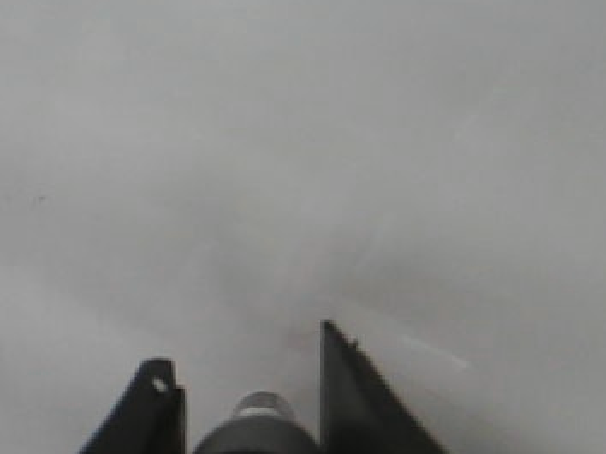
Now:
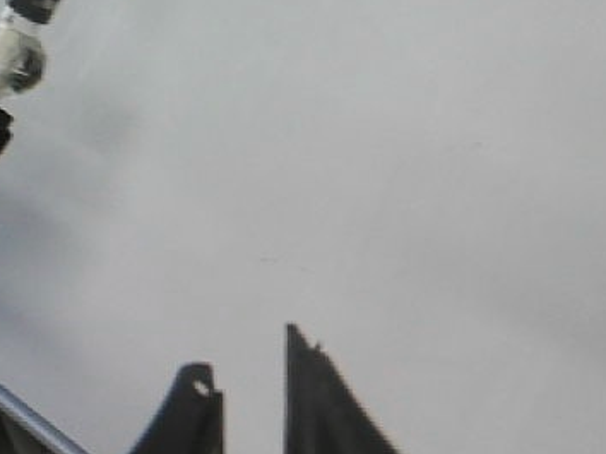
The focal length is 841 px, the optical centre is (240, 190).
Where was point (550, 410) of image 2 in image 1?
out of view
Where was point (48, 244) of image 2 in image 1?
out of view
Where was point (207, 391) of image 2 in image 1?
on the gripper
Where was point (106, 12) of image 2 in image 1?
out of view
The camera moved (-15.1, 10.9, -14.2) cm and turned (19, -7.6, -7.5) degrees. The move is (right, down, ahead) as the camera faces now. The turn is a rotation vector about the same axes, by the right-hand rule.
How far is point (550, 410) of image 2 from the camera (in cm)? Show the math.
Match in image 1: out of view, so can't triangulate
Estimated depth ≈ 39.5 cm
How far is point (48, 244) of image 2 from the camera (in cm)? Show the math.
Match in image 1: out of view, so can't triangulate
Estimated depth ≈ 60.6 cm
